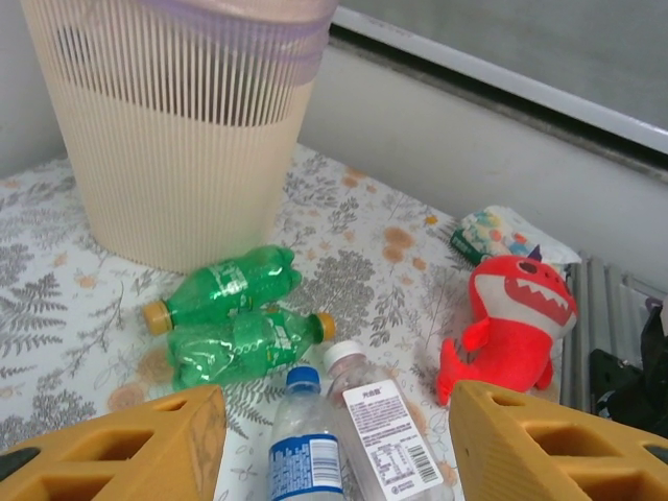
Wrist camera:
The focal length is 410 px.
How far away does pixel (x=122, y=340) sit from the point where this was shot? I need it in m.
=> Around 0.386 m.
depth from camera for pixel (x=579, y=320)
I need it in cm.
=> Around 57.0 cm.
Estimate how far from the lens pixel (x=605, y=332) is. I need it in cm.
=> Around 56.5 cm.
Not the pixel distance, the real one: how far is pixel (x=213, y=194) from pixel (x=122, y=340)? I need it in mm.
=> Around 163 mm.
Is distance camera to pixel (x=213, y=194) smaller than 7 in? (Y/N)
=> N.
